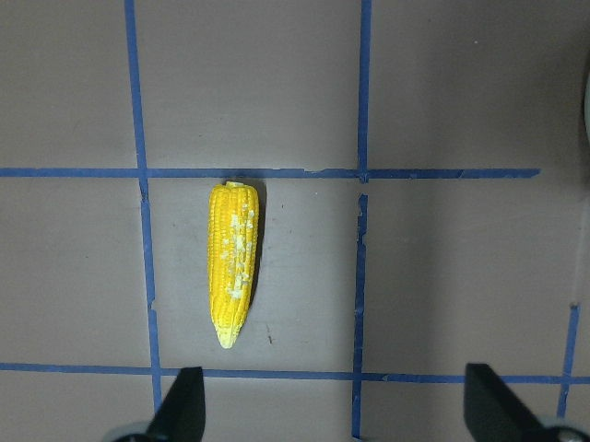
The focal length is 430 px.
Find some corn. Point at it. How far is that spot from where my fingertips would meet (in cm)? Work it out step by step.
Where the fingertips would meet: pixel (330, 375), depth ≈ 16.0 cm
Corn: pixel (234, 200), depth ≈ 42.8 cm
Forward = object depth - fingertip depth = 42.8 - 16.0 = 26.8 cm
Right of the fingertips ≈ -7.6 cm
Down from the fingertips ≈ -7.9 cm
Total distance = sqrt(forward^2 + right^2 + down^2) = sqrt(26.8^2 + (-7.6)^2 + (-7.9)^2) = 29.0 cm
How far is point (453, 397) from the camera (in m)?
0.504
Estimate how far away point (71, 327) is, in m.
0.508
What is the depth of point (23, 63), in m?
0.447
